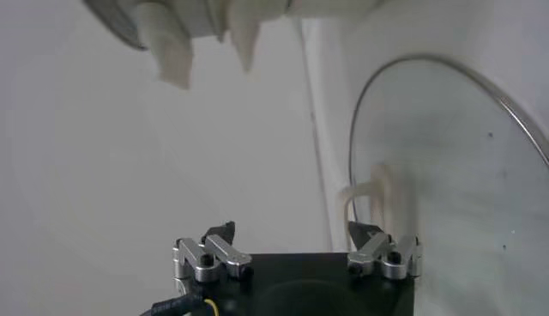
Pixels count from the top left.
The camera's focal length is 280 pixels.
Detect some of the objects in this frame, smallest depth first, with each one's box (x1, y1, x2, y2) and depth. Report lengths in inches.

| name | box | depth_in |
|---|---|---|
| glass pot lid | [349, 55, 549, 315] | 7.2 |
| white plastic hook | [338, 164, 395, 251] | 9.3 |

